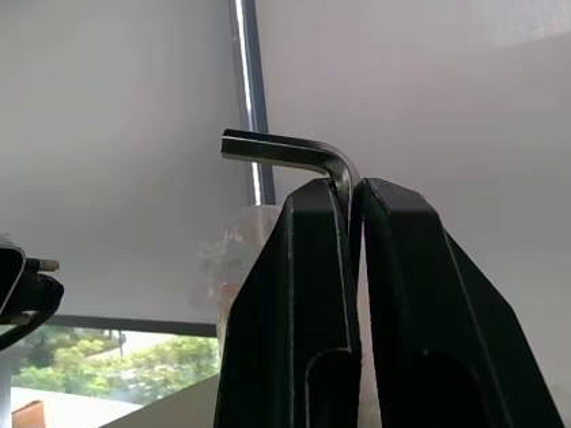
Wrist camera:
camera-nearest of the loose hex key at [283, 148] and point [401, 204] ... point [401, 204]
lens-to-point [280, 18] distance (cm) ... 77.2
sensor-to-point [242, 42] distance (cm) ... 80.5
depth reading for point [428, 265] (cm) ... 7.1
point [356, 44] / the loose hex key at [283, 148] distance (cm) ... 65.4
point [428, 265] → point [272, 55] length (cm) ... 75.2
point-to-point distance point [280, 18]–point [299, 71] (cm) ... 8.7
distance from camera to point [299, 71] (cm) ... 76.4
